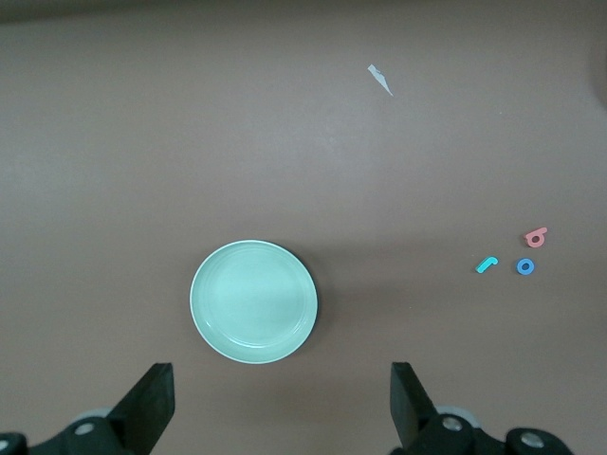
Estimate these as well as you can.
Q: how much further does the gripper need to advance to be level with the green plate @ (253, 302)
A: 41.6 centimetres
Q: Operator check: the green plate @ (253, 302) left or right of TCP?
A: left
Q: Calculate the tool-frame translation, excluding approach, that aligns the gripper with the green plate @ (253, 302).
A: 7.5 centimetres to the left, 8.8 centimetres down
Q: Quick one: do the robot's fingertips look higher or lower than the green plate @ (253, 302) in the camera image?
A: lower
